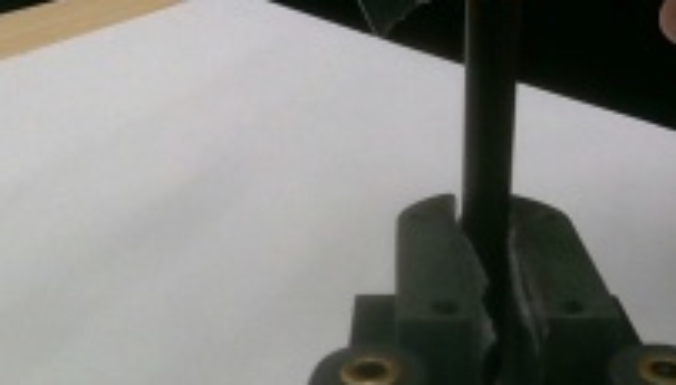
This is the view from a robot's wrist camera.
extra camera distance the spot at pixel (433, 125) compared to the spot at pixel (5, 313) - 17 cm
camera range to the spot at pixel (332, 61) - 51 cm
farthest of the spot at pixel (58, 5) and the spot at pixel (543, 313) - the spot at pixel (58, 5)
